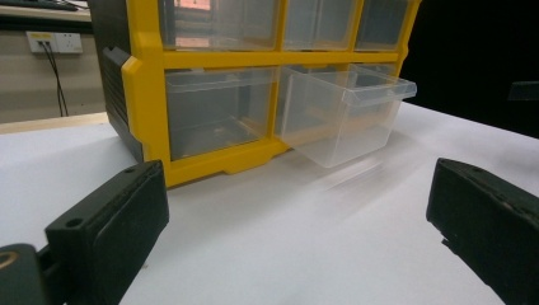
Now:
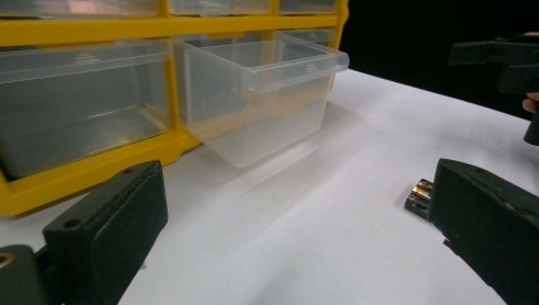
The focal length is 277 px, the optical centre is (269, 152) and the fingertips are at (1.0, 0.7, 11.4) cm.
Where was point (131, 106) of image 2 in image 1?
[231, 118]
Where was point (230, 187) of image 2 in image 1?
[315, 185]
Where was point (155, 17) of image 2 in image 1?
[272, 51]
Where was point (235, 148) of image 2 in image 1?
[325, 152]
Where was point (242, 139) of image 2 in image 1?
[332, 145]
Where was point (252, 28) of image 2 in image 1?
[333, 61]
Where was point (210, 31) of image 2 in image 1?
[305, 62]
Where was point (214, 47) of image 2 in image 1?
[312, 74]
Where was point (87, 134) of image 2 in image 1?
[206, 135]
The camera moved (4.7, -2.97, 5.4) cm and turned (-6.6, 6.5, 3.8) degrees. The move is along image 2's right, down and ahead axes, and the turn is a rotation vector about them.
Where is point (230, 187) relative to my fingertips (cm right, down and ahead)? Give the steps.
Same point in image 1: (315, 185)
Lens distortion: small
With the camera's turn undone = (315, 185) rotated by (6.6, -6.5, -3.8) degrees = (284, 151)
Shift in x = 284 - 230 = 54 px
Pixels from centre = 284 - 269 = 15 px
Depth = (focal length × move right - pixels from centre × move ahead) / shift = (277 × 4.7 - 15 × 5.4) / 54 = (1301.9 - 81) / 54 = 1220.9 / 54 = 22.6 cm
Right of the camera = (x - centre x) × depth / focal length = (230 - 269) × 22.6 / 277 = -3.2 cm
Down from the camera = (y - centre y) × depth / focal length = (187 - 152) × 22.6 / 277 = 2.9 cm
Offset = (right, down, depth) - fingertips = (-3.2, 2.9, 22.6) - (1.0, 0.7, 11.4) = (-4.2, 2.2, 11.2) cm
If I closed now, would that point be between the fingertips? no
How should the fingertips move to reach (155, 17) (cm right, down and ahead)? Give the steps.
Same point in image 1: (272, 51)
Lens distortion: small
With the camera's turn undone = (272, 51) rotated by (6.6, -6.5, -3.8) degrees = (232, 13)
Shift in x = 232 - 155 = 77 px
Pixels from centre = 232 - 269 = -37 px
Depth = (focal length × move right - pixels from centre × move ahead) / shift = (277 × 4.7 - (-37) × 5.4) / 77 = (1301.9 - (-199.8)) / 77 = 1501.7 / 77 = 19.5 cm
Right of the camera ≈ -8.1 cm
Down from the camera ≈ -9.7 cm
Offset = (right, down, depth) - fingertips = (-8.1, -9.7, 19.5) - (1.0, 0.7, 11.4) = (-9.1, -10.4, 8.1) cm
If I closed now, would that point be between the fingertips? no
